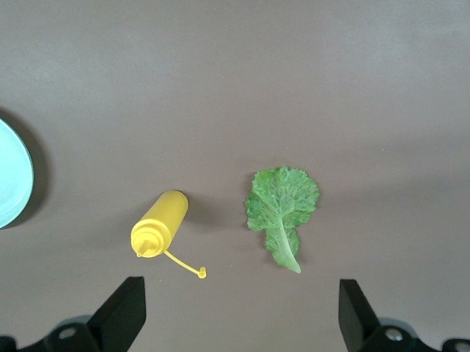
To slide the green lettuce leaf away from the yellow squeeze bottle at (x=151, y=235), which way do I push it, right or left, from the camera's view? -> Right
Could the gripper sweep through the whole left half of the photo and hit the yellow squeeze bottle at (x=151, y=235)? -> Yes
